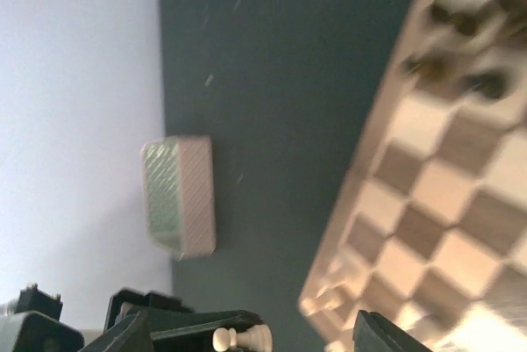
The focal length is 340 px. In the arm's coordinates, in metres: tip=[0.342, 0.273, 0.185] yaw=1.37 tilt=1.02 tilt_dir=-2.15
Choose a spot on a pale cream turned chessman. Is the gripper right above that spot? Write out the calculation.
Pale cream turned chessman: pixel (257, 338)
Going straight down, the gripper lands at: (495, 252)
Offset right in the picture ≈ -0.053 m
Offset up in the picture ≈ -0.037 m
Picture right, in the arm's axes = (cos(yaw), sin(yaw)) = (cos(1.37), sin(1.37)) = (0.199, 0.980)
Picture up, in the arm's axes = (-sin(yaw), cos(yaw)) = (-0.980, 0.199)
Move = offset right * picture right + offset up * picture up = -0.053 * (0.199, 0.980) + (-0.037) * (-0.980, 0.199) = (0.026, -0.059) m
New position = tip + move = (0.342, 0.273) + (0.026, -0.059) = (0.368, 0.214) m
Distance to move = sqrt(0.026^2 + (-0.059)^2) = 0.064 m
Lined up (within 0.02 m)? 0.064 >= 0.02, so no
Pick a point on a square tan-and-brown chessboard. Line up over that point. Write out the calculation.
Square tan-and-brown chessboard: pixel (424, 243)
Going straight down, the gripper lands at: (495, 252)
Offset right in the picture ≈ -0.038 m
Offset up in the picture ≈ -0.003 m
Picture right, in the arm's axes = (cos(yaw), sin(yaw)) = (cos(1.37), sin(1.37)) = (0.199, 0.980)
Picture up, in the arm's axes = (-sin(yaw), cos(yaw)) = (-0.980, 0.199)
Move = offset right * picture right + offset up * picture up = -0.038 * (0.199, 0.980) + (-0.003) * (-0.980, 0.199) = (-0.005, -0.038) m
New position = tip + move = (0.342, 0.273) + (-0.005, -0.038) = (0.337, 0.235) m
Distance to move = sqrt((-0.005)^2 + (-0.038)^2) = 0.038 m
Lined up before moving (within 0.02 m)? 0.038 >= 0.02, so no
